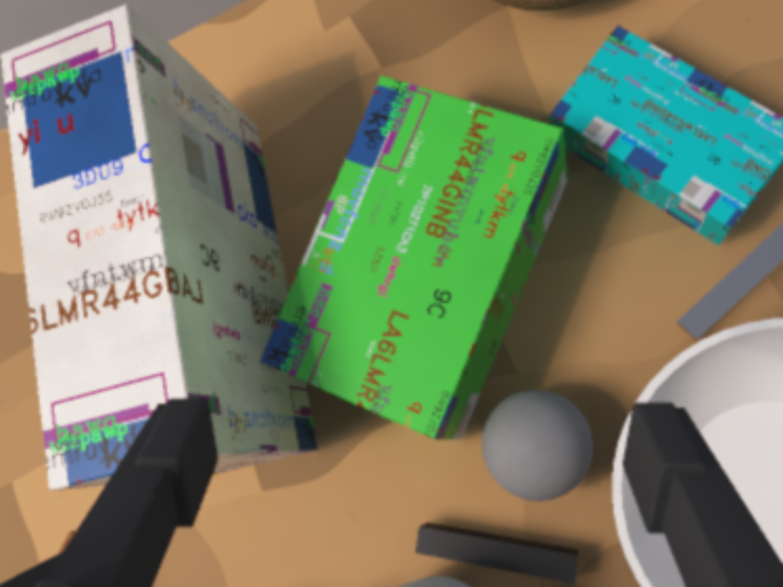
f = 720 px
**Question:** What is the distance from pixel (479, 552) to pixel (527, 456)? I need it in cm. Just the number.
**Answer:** 6.8

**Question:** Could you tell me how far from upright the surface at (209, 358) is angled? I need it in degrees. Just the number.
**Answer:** 0

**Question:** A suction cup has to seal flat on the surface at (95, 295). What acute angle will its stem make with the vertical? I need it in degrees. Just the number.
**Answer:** 0

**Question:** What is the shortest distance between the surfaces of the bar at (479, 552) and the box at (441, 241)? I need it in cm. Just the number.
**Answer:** 4.9

